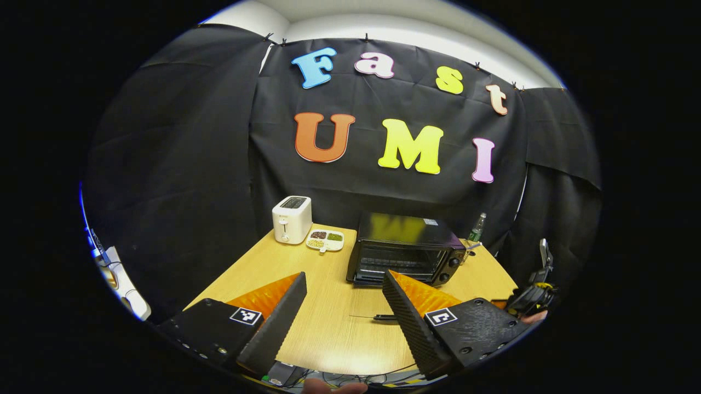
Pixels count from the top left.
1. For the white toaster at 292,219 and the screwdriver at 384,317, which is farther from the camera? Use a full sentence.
Comparing how far the white toaster at 292,219 and the screwdriver at 384,317 are from the camera, the farther is the white toaster.
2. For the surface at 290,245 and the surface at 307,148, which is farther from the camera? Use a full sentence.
Comparing how far the surface at 290,245 and the surface at 307,148 are from the camera, the farther is the surface at 307,148.
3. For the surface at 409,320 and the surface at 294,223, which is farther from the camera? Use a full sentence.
Comparing how far the surface at 409,320 and the surface at 294,223 are from the camera, the farther is the surface at 294,223.
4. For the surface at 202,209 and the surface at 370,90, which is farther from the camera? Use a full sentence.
Comparing how far the surface at 202,209 and the surface at 370,90 are from the camera, the farther is the surface at 370,90.
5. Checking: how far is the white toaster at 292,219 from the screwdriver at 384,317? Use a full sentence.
Going straight from the white toaster at 292,219 to the screwdriver at 384,317 covers 18.6 in.
